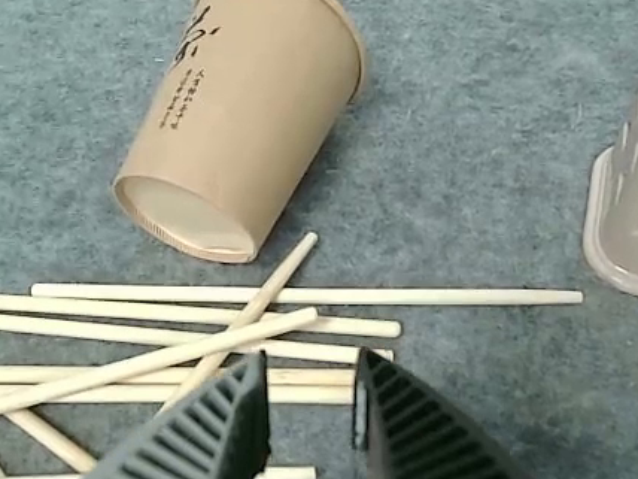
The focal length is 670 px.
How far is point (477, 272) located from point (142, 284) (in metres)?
0.117

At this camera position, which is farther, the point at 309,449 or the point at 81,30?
the point at 81,30

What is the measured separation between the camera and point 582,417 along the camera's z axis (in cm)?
19.9

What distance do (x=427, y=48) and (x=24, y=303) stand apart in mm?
192

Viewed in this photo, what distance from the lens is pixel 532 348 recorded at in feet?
0.698

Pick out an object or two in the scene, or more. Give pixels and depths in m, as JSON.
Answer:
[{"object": "scattered wooden chopsticks", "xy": [166, 348], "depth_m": 0.221}]

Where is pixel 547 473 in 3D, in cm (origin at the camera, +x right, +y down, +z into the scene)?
(6.6, 6.8, 19.2)

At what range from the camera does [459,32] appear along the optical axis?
11.86 inches

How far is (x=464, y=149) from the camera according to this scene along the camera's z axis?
0.262m

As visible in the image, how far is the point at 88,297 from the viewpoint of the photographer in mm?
233

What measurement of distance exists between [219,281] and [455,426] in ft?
0.482

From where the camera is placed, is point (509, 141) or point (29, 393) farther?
point (509, 141)

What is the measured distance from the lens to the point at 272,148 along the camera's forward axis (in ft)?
0.704

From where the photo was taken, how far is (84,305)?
231mm

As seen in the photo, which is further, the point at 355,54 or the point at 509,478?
the point at 355,54

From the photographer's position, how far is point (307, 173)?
0.851ft

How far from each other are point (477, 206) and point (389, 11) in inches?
4.63

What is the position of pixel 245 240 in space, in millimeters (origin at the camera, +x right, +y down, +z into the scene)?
(-24, 1, 222)
